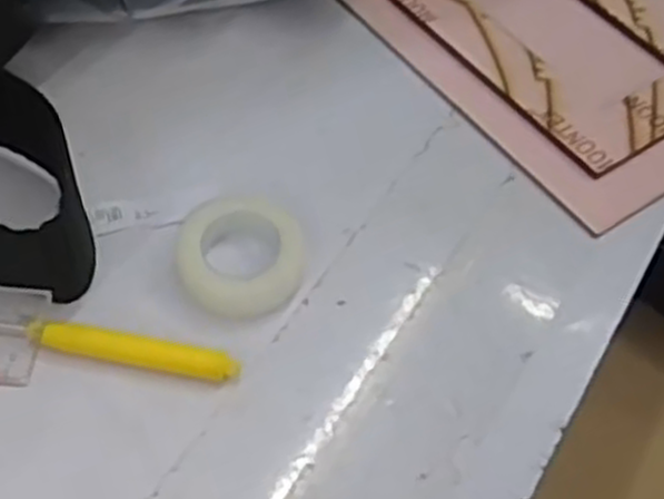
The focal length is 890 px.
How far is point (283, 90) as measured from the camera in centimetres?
40.2

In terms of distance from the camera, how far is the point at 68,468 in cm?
29.2

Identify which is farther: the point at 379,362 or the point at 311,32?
the point at 311,32

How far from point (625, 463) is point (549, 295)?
0.98 meters

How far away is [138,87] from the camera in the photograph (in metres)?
0.40

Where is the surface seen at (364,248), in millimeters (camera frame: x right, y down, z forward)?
(12, 0, 360)

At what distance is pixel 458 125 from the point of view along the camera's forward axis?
1.321 feet

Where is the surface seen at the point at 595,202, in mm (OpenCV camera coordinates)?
(109, -20, 383)

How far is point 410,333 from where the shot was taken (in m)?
0.34

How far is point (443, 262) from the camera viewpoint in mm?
364

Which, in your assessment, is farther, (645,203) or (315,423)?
(645,203)

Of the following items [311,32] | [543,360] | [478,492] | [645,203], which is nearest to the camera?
[478,492]

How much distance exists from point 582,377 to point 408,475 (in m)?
0.08

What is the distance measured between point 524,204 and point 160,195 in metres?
0.15

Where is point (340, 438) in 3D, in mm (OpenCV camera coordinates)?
(2, 66, 313)

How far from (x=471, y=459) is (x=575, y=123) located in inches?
6.51

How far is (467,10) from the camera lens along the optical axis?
0.44m

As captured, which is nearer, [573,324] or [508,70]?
[573,324]

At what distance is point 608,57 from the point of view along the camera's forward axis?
1.402ft

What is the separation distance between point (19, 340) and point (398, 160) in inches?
7.22

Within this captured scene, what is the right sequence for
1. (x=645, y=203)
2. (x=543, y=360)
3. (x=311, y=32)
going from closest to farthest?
1. (x=543, y=360)
2. (x=645, y=203)
3. (x=311, y=32)

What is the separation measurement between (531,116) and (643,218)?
65 mm

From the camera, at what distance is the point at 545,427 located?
1.067 ft
